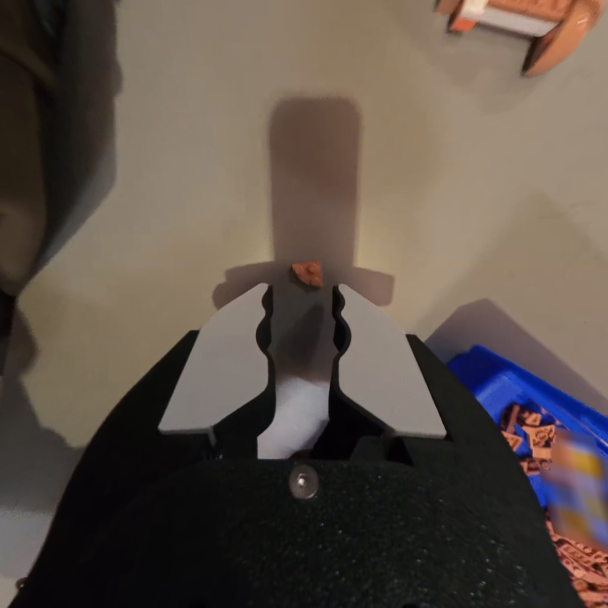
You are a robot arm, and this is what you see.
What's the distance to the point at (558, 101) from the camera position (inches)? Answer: 4.9 in
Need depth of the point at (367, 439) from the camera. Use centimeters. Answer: 6.0 cm
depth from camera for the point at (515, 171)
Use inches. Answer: 5.3 in
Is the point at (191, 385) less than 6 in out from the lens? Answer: yep
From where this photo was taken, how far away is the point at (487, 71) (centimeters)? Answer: 12.3 cm
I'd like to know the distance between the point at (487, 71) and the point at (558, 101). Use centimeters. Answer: 3.9 cm
